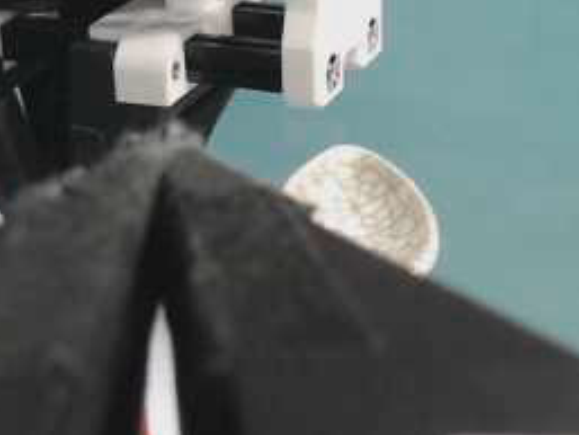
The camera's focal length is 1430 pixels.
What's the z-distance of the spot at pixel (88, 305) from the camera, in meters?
0.078 m from the camera.
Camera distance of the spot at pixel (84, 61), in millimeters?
The depth is 332 mm.
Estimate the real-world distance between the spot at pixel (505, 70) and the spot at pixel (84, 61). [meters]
It comes to 0.368 m.
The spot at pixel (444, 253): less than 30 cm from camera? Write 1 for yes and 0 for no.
0
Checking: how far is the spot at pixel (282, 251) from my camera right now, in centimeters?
The depth is 8.8 cm.
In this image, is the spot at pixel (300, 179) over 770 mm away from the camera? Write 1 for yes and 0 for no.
0
